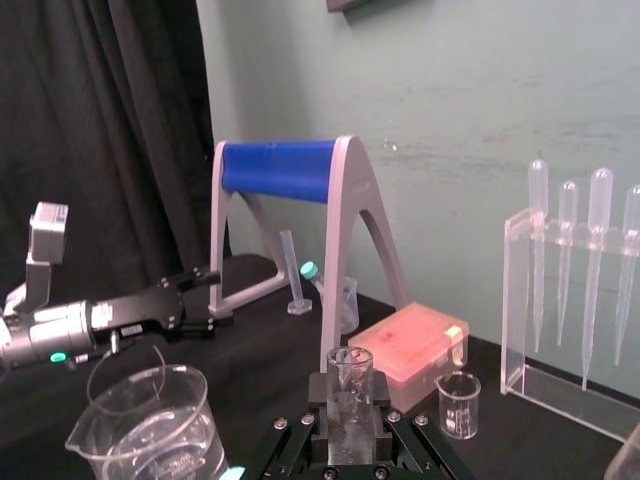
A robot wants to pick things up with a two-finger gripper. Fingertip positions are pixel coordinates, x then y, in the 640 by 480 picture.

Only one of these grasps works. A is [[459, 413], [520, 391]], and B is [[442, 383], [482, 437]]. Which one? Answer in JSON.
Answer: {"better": "B", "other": "blocked"}

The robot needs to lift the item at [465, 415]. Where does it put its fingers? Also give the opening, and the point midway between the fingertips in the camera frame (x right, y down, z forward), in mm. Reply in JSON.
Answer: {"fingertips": [[426, 405], [492, 411]], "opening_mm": 61, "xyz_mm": [130, 156, 377]}

